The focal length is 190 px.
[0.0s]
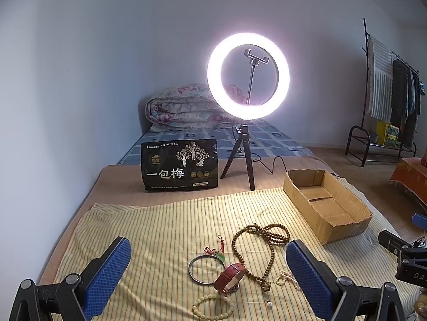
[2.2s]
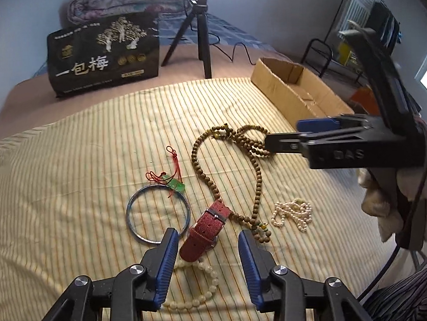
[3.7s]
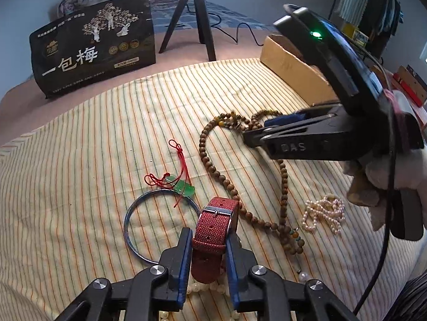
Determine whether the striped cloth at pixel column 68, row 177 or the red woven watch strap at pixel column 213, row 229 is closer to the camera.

The red woven watch strap is closest.

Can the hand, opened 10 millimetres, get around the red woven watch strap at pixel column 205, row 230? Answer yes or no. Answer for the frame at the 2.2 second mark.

No

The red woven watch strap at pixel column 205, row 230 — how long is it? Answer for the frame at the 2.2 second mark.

About 65 millimetres, I think.

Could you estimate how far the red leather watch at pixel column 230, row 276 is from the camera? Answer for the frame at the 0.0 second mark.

It's about 274 millimetres away.

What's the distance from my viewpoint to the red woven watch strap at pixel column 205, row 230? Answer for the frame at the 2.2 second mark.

150 millimetres, roughly.

